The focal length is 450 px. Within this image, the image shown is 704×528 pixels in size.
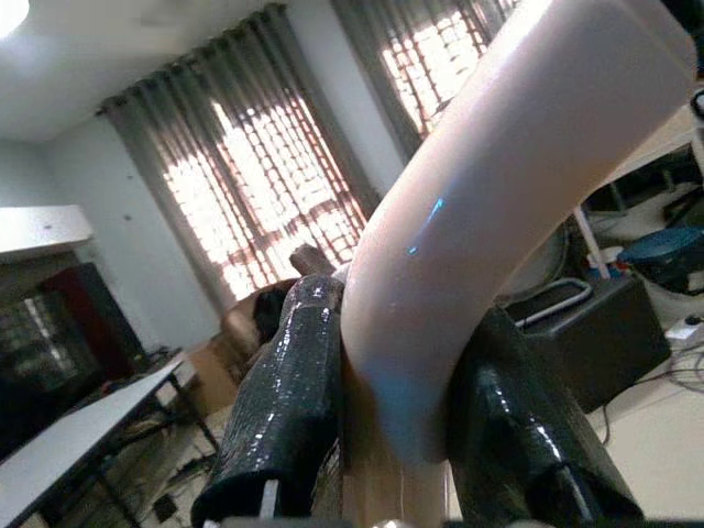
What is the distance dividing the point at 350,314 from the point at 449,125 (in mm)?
32

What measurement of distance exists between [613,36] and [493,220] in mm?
34

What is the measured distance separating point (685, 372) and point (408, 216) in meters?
1.461

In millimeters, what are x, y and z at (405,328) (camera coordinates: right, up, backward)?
(8, -10, -64)

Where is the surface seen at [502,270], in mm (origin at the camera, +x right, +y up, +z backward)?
(22, -2, -64)

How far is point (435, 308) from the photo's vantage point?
0.063m

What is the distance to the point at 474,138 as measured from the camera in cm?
6.1

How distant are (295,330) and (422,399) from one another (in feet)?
0.077

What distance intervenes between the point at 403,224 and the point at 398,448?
36 millimetres

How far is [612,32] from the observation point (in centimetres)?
6.5

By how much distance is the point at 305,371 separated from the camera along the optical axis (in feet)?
0.202

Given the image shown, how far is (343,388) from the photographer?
0.068 m

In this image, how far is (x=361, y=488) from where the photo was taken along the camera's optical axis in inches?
2.99

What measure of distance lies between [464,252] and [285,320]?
0.039m

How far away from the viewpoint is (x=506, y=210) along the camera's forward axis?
6.0 cm

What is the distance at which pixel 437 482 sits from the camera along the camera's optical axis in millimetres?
79

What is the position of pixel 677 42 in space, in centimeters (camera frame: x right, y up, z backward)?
(5.0, 3.3, -6.8)

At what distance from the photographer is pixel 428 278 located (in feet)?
0.207
